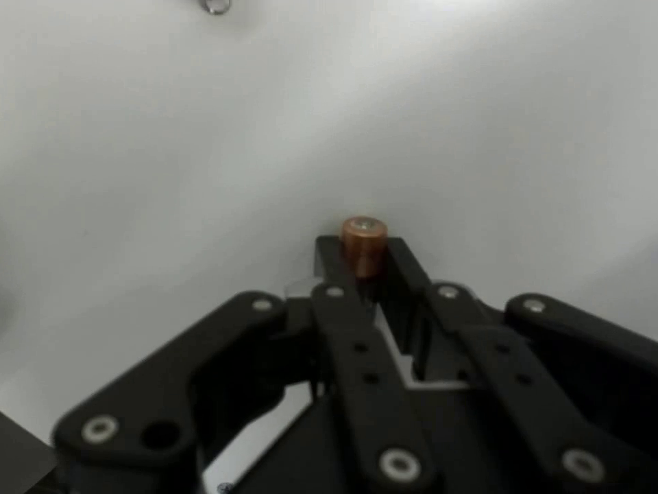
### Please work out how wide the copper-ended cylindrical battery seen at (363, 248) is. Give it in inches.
The copper-ended cylindrical battery seen at (363, 248): about 0.5 in.

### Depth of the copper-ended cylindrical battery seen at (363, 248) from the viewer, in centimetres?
Its depth is about 15.3 cm.

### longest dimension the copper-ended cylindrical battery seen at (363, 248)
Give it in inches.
close to 0.8 in

